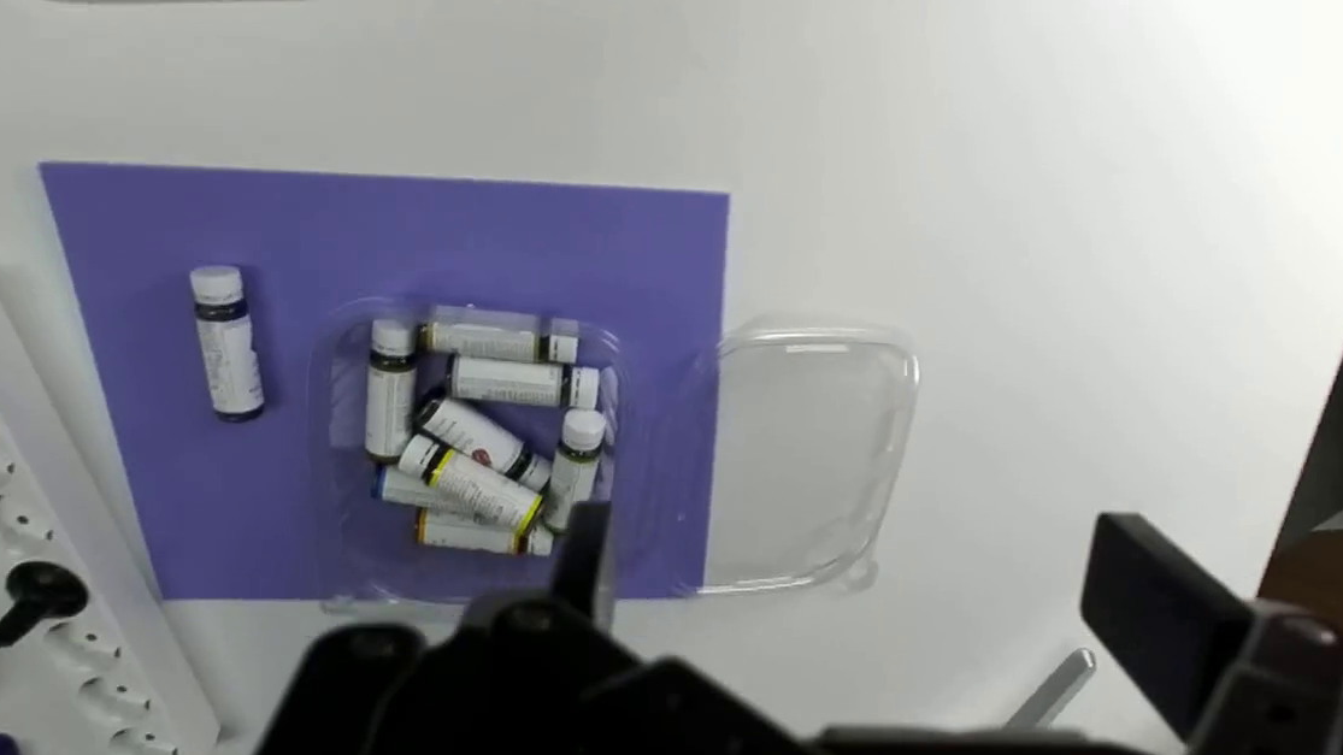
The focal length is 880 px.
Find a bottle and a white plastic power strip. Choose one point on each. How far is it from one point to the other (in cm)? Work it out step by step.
Bottle: pixel (233, 375), depth ~ 44.8 cm
White plastic power strip: pixel (7, 501), depth ~ 46.7 cm
Offset across the image ~ 14.5 cm
Depth offset = 46.7 - 44.8 = 1.9 cm
Distance = sqrt(offset across the image**2 + depth offset**2) = sqrt(14.5**2 + 1.9**2) = 14.6 cm
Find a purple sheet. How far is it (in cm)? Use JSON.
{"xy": [602, 254], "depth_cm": 46.0}
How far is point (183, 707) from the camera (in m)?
0.560
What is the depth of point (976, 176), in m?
0.461
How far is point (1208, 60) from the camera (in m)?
0.445
